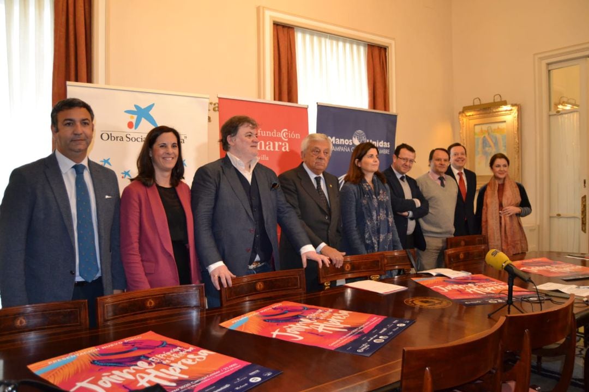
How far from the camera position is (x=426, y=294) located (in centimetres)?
218

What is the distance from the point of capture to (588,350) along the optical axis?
2.48 meters

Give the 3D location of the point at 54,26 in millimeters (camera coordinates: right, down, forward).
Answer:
(-2004, -1416, 3850)

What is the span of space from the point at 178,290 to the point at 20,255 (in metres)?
0.78

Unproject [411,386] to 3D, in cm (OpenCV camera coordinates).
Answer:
(28, 45, 109)

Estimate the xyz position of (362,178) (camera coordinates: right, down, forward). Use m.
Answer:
(0.53, -0.14, 3.56)

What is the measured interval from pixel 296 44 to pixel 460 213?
2670 mm

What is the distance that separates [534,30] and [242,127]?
5.15 m

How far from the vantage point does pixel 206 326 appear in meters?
1.71

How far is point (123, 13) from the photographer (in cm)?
413

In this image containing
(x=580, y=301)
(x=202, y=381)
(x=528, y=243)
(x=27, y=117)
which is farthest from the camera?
(x=528, y=243)

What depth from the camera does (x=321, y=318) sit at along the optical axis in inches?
69.2

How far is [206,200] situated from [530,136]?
5142 millimetres

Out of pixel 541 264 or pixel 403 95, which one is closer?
pixel 541 264

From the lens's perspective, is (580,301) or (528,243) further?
(528,243)

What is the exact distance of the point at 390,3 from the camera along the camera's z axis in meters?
6.25

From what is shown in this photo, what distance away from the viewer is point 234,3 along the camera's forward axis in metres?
4.78

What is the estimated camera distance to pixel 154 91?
384 cm

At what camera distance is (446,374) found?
45.1 inches

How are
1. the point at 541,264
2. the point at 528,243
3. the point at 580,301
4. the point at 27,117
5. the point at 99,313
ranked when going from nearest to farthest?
the point at 99,313, the point at 580,301, the point at 541,264, the point at 27,117, the point at 528,243

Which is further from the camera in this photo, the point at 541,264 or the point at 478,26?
the point at 478,26

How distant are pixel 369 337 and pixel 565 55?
5.79 meters

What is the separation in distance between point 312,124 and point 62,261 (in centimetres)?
373
